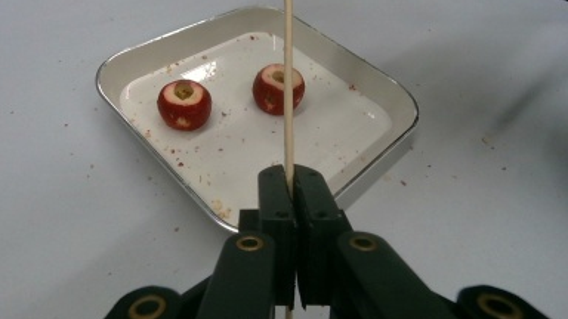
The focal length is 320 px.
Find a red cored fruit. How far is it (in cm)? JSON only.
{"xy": [184, 102], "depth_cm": 16.9}
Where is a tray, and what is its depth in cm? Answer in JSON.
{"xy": [355, 114], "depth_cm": 20.6}
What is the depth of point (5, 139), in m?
0.17
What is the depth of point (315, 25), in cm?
27.0
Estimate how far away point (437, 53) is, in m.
0.27
